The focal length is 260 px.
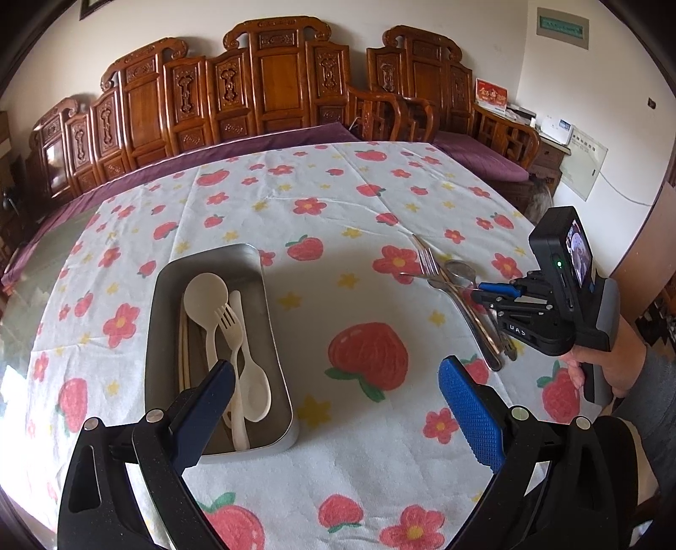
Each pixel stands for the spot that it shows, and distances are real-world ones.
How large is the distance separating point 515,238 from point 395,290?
287 millimetres

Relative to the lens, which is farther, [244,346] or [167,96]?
[167,96]

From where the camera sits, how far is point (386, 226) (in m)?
0.384

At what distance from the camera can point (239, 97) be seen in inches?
36.40

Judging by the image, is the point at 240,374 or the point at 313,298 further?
the point at 313,298

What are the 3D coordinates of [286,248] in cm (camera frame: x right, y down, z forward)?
(-7.0, -5.4, 34.7)

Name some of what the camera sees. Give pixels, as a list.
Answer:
- tray (275, 339)

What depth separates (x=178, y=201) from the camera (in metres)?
0.442

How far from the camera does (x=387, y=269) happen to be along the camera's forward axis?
32.5cm

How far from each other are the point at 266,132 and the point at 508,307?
1260 mm

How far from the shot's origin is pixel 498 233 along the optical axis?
0.397 metres

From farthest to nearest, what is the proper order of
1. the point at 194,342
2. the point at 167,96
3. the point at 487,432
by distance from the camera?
the point at 167,96
the point at 194,342
the point at 487,432

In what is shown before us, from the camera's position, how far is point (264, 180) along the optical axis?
19.00 inches

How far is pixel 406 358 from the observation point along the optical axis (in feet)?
0.810

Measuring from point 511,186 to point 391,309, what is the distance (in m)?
1.101

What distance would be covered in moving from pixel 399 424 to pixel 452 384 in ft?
0.424

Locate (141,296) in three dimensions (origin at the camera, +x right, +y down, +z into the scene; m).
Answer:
(-0.270, 0.012, 0.285)

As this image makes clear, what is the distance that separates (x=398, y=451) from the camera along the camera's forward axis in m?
0.187
